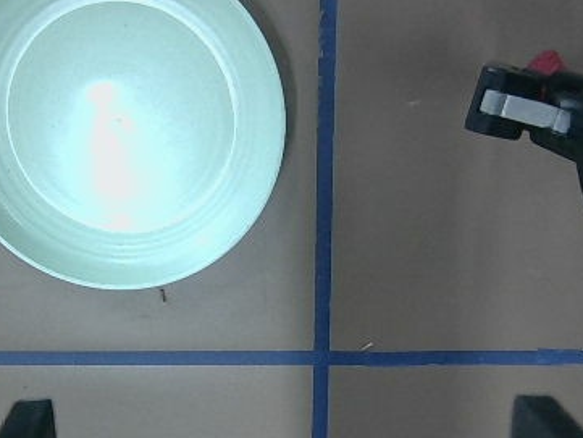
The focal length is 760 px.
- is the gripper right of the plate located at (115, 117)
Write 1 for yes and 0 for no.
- 1
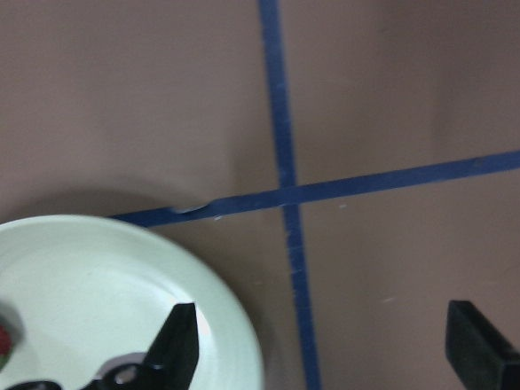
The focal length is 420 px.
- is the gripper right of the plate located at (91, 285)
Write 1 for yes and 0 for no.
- 1
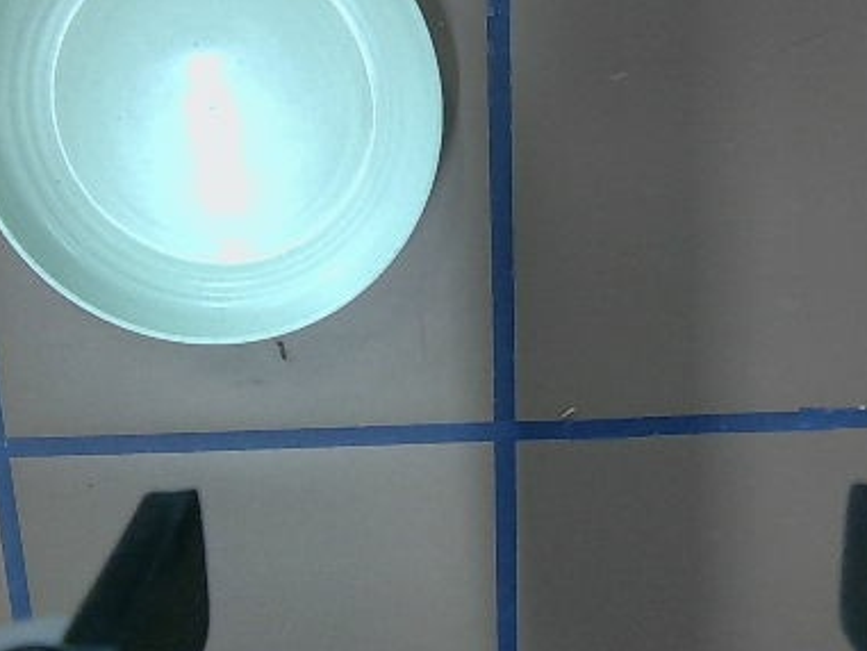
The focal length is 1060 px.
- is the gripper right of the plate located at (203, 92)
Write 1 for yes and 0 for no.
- 1
